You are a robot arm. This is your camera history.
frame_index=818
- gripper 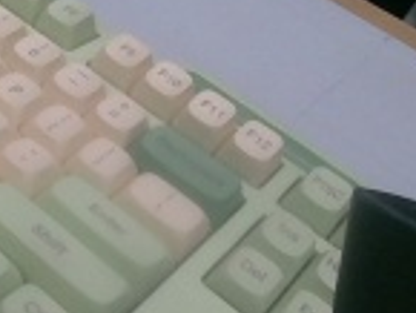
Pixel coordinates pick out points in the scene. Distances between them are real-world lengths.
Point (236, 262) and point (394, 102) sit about 0.22 m from each other.
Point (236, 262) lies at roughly 0.18 m from the camera.
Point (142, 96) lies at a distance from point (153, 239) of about 0.07 m.
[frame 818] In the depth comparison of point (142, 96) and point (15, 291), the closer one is point (15, 291).
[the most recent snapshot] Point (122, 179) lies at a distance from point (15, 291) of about 0.05 m.
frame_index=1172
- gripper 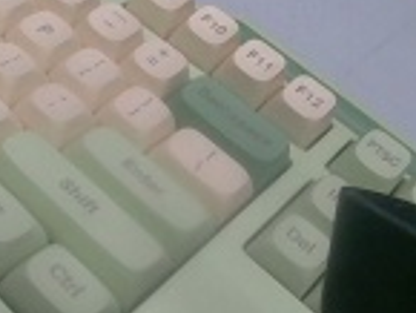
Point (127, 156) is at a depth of 0.16 m.
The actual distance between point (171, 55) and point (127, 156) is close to 0.04 m.
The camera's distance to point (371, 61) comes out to 0.32 m.
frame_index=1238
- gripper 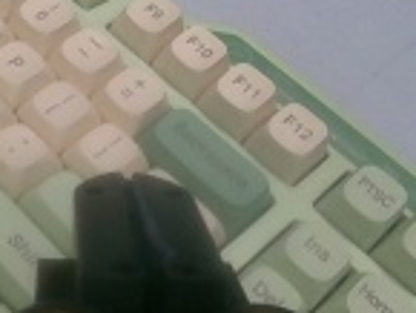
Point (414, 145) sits 0.26 m from the camera.
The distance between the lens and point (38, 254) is 0.14 m.
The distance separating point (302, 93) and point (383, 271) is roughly 0.06 m.
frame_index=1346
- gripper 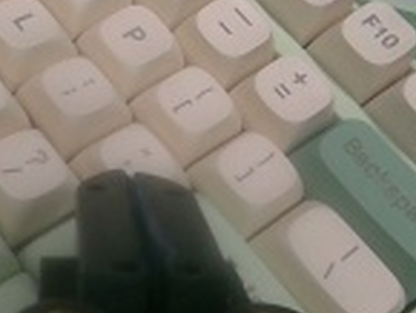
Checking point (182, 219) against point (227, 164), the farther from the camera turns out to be point (227, 164).
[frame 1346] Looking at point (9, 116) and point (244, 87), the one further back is point (244, 87).
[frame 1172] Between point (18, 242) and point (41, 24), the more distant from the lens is point (41, 24).
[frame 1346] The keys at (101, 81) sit 0.12 m from the camera.
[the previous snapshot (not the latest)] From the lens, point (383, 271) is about 0.17 m away.
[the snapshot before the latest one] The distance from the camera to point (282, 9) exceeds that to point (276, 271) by 0.14 m.
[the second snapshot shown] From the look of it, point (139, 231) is 0.14 m from the camera.
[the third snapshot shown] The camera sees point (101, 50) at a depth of 0.18 m.
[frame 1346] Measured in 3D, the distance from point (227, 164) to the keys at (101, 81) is 0.03 m.
